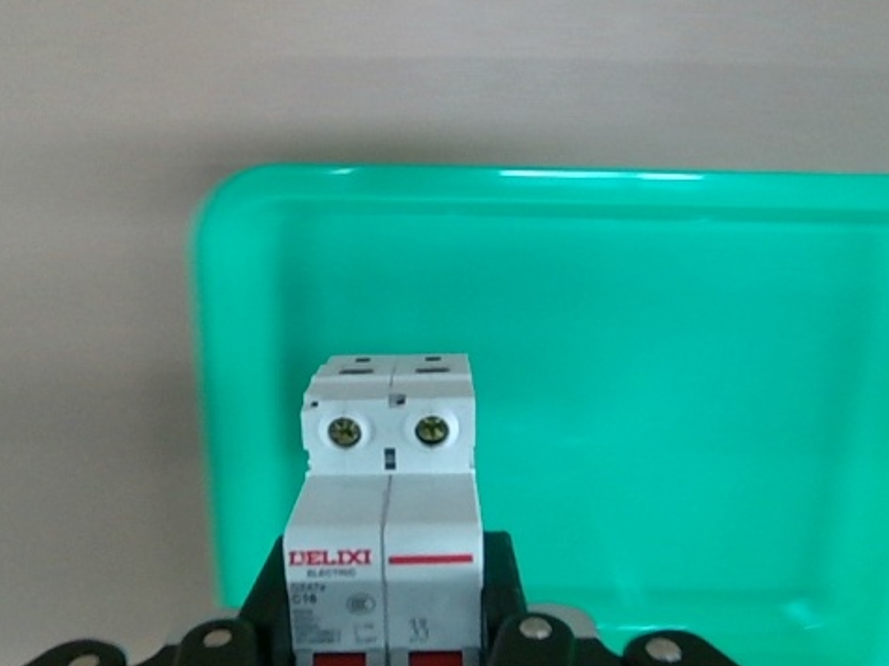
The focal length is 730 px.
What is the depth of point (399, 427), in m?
0.151
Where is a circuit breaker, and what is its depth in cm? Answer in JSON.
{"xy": [390, 502], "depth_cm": 14.1}
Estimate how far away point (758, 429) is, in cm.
34.7
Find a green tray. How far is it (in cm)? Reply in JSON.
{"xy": [717, 399], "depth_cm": 34.3}
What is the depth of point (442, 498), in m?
0.143
